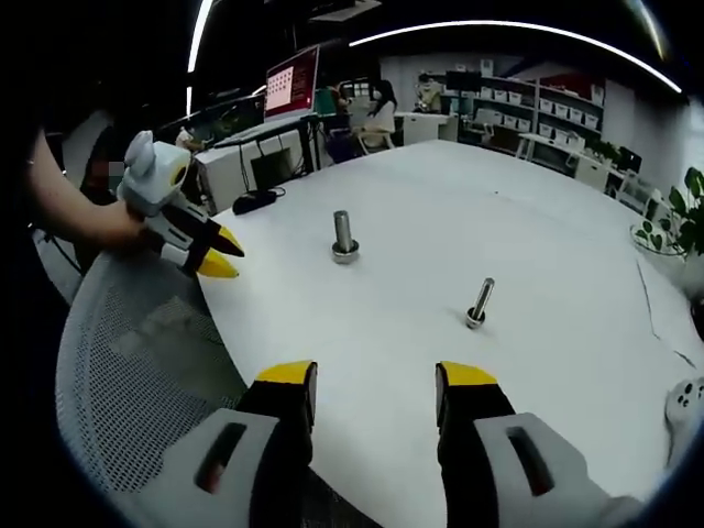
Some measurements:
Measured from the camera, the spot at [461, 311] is 231 millimeters away.
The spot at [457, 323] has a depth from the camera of 220 millimeters.
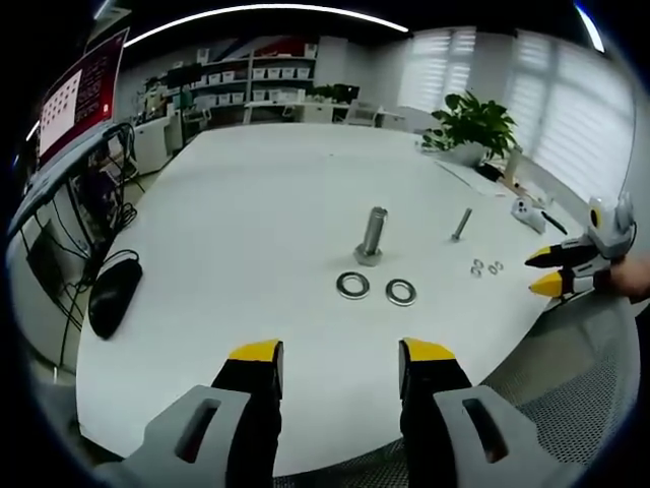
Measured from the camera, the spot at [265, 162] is 480 millimeters away.
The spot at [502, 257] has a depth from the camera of 308 millimeters.
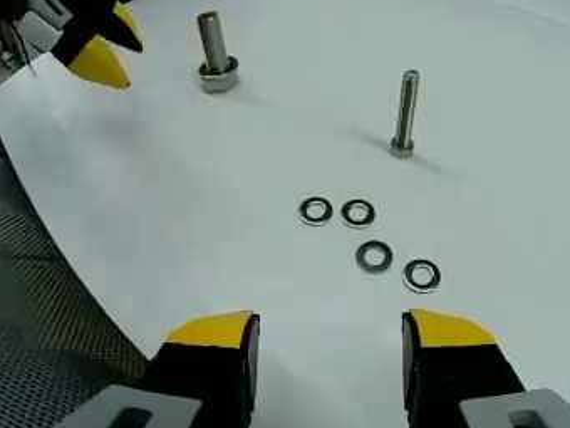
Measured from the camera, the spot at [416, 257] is 180 millimeters away.
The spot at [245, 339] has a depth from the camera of 97 millimeters.
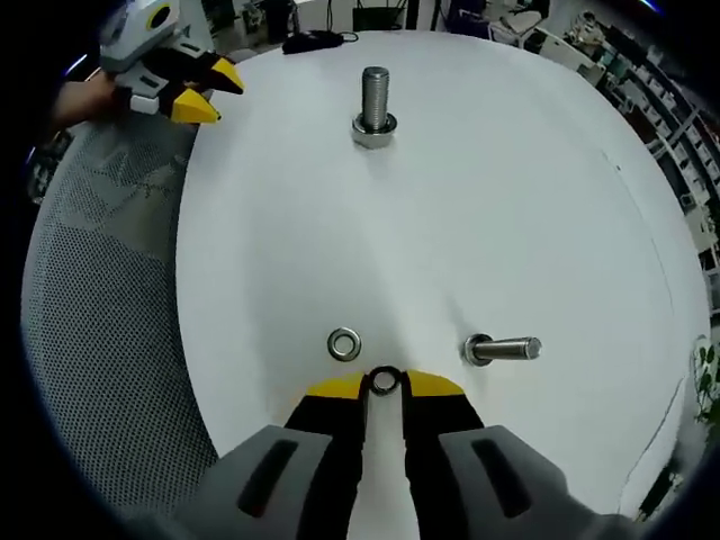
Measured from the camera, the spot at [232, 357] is 129 millimeters away.
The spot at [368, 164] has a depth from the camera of 177 millimeters.
